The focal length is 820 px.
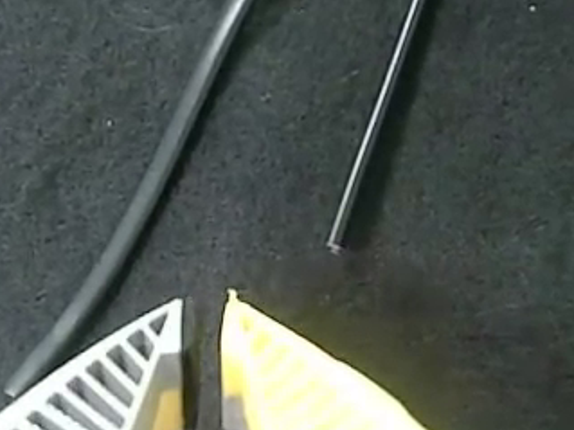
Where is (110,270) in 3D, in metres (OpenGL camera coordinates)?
(-0.031, -0.010, -0.143)

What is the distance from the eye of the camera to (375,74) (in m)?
0.14

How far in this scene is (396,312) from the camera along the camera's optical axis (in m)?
0.14

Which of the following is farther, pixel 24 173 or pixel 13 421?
pixel 24 173

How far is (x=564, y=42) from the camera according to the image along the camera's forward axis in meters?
0.13

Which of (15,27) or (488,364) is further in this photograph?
(15,27)

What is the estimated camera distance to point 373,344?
0.14 metres

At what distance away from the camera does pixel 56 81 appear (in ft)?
0.49

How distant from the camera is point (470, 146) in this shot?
5.31 inches

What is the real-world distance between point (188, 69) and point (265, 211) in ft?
0.10

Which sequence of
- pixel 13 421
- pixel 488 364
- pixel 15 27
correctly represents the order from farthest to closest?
1. pixel 15 27
2. pixel 488 364
3. pixel 13 421

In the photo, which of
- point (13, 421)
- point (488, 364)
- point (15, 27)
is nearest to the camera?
point (13, 421)

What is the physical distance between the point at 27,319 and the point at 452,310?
0.07 m

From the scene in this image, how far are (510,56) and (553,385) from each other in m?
0.05

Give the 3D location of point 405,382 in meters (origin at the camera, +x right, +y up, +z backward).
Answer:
(0.019, -0.027, -0.134)

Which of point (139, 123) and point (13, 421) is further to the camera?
point (139, 123)

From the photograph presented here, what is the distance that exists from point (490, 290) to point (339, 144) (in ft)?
0.11

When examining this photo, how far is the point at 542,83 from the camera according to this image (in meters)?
0.13

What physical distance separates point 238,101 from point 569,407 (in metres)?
0.07

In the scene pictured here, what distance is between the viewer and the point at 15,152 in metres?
0.15

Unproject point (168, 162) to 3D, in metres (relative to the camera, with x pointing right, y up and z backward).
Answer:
(-0.021, 0.009, -0.143)

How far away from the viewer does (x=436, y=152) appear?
136 mm

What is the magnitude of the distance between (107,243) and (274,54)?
1.77 inches
